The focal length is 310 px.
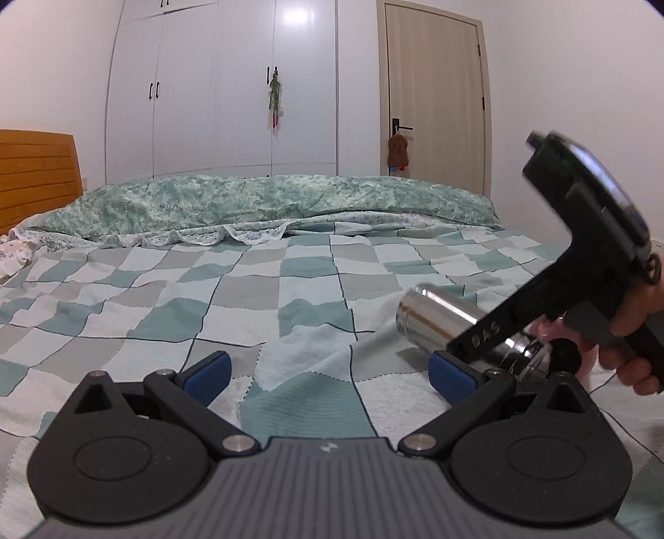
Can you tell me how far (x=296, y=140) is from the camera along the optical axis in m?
1.867

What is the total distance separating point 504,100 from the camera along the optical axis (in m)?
1.781

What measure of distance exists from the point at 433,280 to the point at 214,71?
6.605 ft

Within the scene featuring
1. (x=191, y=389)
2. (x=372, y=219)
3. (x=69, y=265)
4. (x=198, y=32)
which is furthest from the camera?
(x=198, y=32)

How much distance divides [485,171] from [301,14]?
1.790 metres

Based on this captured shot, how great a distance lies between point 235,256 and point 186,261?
106 millimetres

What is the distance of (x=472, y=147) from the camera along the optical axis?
6.604 ft

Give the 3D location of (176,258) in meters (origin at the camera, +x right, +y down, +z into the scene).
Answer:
(-0.342, -0.042, 0.628)

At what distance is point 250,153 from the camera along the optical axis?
73.00 inches

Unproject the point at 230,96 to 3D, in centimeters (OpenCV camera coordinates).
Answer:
(-65.7, -118.3, 171.1)

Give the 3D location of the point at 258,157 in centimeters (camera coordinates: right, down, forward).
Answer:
(-46.9, -77.4, 187.0)

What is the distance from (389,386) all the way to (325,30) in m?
2.252

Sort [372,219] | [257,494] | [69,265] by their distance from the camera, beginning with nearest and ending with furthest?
[257,494]
[69,265]
[372,219]

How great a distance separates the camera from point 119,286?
0.477 meters

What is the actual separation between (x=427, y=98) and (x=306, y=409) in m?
2.254

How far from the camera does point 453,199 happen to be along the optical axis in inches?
38.42

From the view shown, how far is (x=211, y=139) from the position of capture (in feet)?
5.864

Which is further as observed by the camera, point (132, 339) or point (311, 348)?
point (132, 339)

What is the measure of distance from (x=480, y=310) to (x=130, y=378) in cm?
33.7

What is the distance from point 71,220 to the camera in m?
0.771

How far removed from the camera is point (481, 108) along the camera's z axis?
1919 mm

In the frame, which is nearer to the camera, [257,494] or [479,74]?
[257,494]

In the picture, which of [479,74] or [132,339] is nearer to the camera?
[132,339]
